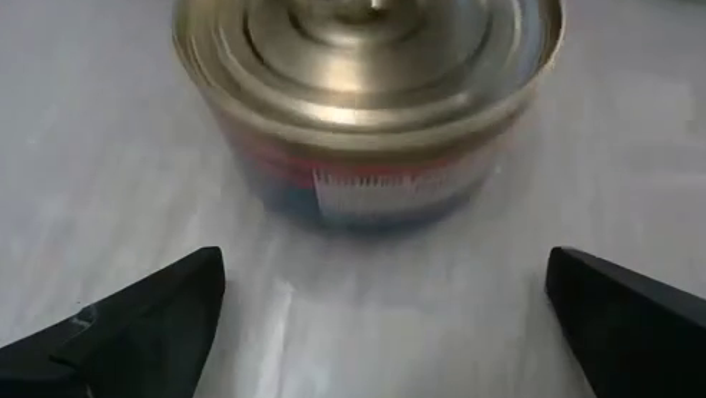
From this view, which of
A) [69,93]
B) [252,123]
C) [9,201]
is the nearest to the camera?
[252,123]

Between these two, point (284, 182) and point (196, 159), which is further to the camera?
point (196, 159)

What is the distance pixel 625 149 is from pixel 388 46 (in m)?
0.09

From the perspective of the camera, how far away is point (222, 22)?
0.335 feet

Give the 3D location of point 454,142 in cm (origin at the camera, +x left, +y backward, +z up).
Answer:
(-2.0, -9.1, 1.1)

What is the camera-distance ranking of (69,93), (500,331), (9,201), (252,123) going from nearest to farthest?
1. (252,123)
2. (500,331)
3. (9,201)
4. (69,93)

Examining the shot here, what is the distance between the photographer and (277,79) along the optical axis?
0.312ft

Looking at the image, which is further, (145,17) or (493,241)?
(145,17)

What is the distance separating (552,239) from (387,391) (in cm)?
6.0

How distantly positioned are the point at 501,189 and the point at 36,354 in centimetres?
11.4

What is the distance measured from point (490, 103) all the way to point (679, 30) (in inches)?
5.02

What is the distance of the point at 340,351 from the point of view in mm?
112

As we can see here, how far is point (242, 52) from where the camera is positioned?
0.10 m

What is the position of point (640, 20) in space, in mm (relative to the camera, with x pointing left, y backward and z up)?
(-107, -171, 66)

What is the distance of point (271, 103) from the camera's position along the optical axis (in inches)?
3.62

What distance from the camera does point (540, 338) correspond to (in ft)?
0.37

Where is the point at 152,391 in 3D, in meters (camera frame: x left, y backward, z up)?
(0.032, -0.075, -0.031)

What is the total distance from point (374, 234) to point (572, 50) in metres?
0.10

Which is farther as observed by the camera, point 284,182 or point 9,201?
point 9,201

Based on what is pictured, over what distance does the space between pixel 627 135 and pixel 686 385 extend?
9.5 centimetres

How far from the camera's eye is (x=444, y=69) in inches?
3.75

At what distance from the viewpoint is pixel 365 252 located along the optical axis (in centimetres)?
12.5

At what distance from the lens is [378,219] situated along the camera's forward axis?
118mm
